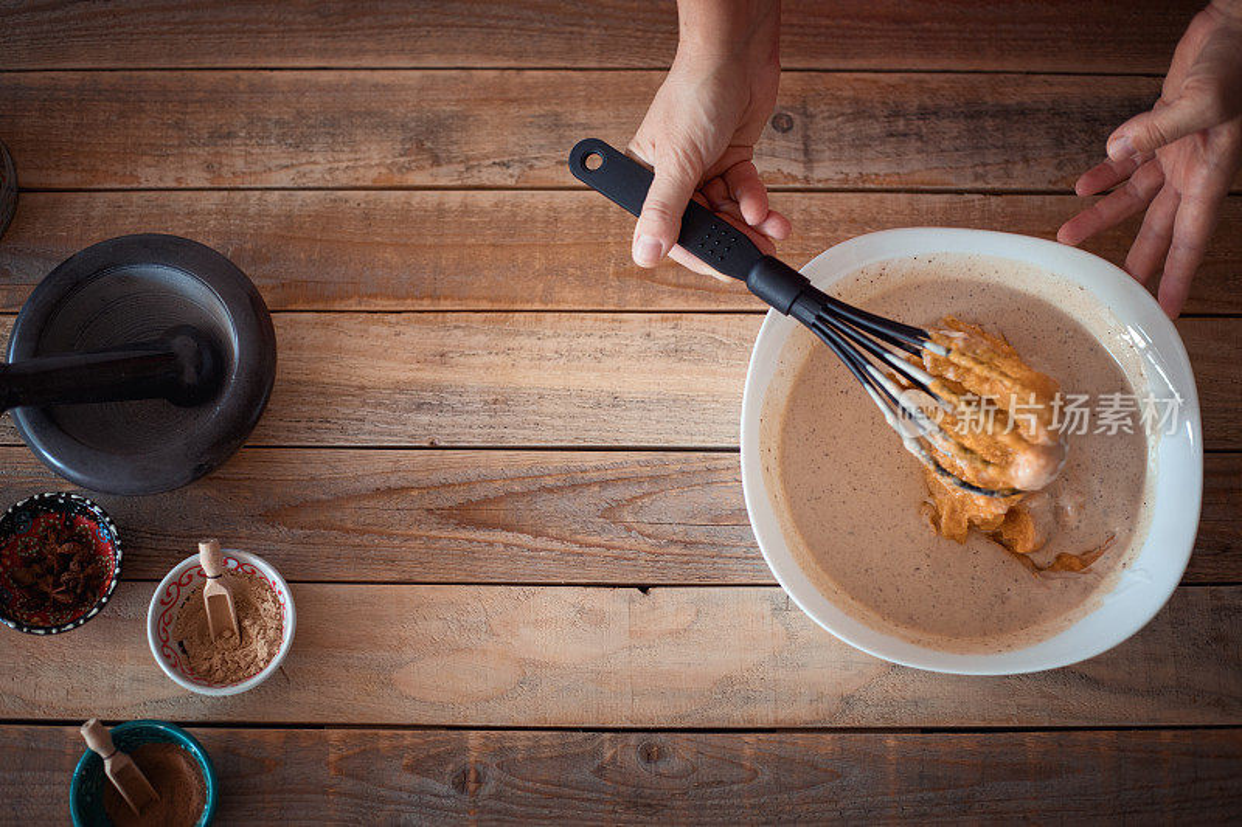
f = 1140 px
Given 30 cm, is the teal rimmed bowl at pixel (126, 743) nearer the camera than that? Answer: No
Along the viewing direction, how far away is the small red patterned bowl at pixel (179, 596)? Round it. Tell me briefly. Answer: 65 cm or so.
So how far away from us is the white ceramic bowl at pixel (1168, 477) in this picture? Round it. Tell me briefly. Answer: 64 cm or so.
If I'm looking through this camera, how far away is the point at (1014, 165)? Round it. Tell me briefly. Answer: Close to 74 cm.
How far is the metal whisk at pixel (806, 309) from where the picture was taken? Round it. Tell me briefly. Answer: I'd estimate 59 cm.
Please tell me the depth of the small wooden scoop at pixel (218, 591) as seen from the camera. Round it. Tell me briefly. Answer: Maybe 64 cm.
